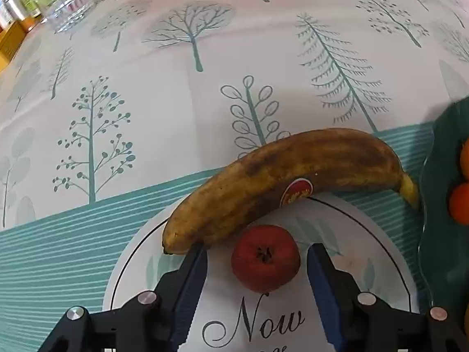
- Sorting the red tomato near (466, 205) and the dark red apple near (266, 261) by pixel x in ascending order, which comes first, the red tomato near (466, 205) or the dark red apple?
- the dark red apple
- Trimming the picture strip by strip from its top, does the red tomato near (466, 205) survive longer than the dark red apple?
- no
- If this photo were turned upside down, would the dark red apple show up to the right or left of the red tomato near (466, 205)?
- right
